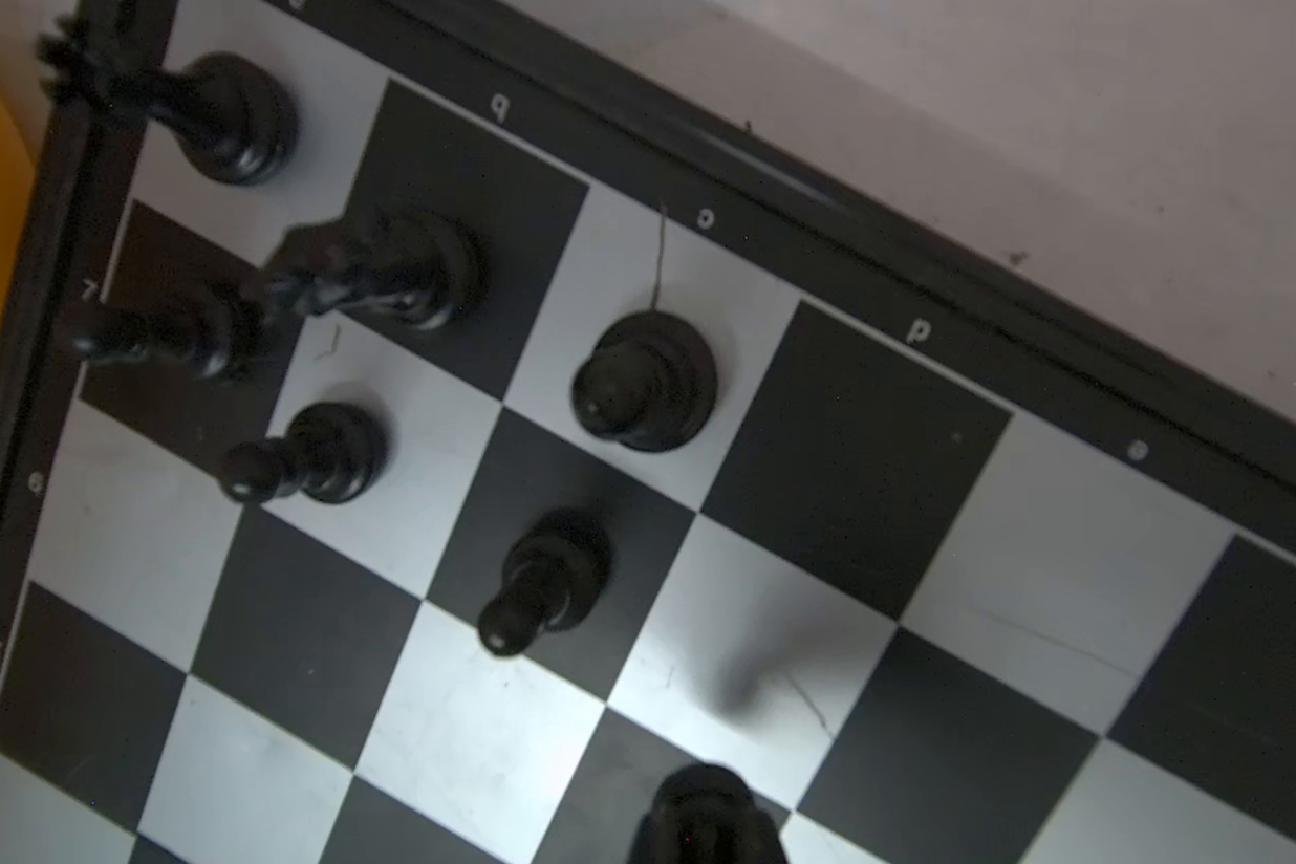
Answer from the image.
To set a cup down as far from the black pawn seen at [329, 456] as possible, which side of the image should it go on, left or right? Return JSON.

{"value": "right"}

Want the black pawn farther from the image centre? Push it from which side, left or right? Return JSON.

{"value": "right"}

